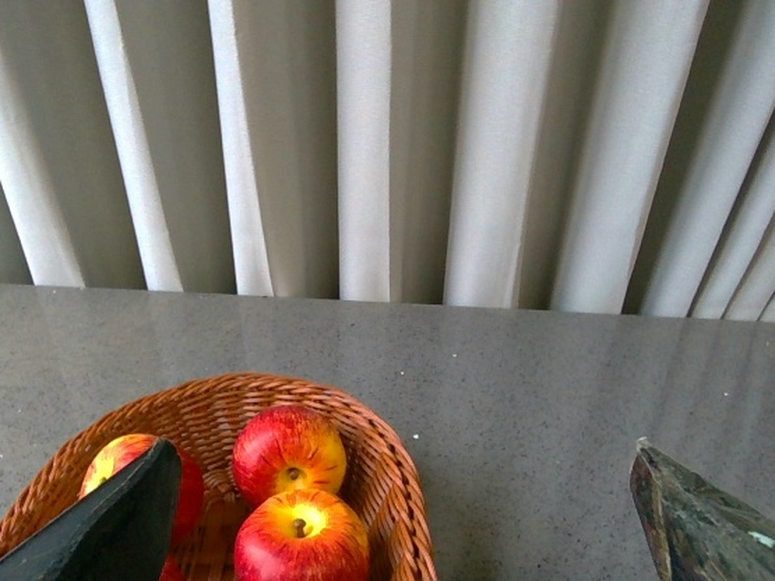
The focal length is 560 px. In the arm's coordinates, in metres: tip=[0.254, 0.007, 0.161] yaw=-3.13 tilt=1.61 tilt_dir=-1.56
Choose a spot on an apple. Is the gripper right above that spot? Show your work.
Apple: at (302, 543)
Going straight down, the gripper lands: below the image
Offset right in the image ≈ -0.029 m
Offset up in the image ≈ 0.116 m
Image right, in the arm's axes = (cos(yaw), sin(yaw)) = (cos(-3.13), sin(-3.13)) = (-1.000, -0.012)
Image up, in the arm's axes = (-sin(yaw), cos(yaw)) = (0.012, -1.000)
Move = offset right × image right + offset up × image up = -0.029 × (-1.000, -0.012) + 0.116 × (0.012, -1.000) = (0.030, -0.116) m
Goal = tip + move = (0.254, 0.007) + (0.030, -0.116) = (0.284, -0.109) m
Length of the move = √(0.030² + (-0.116)²) = 0.120 m
Lined up (within 0.02 m)? 0.120 ≥ 0.02, so no
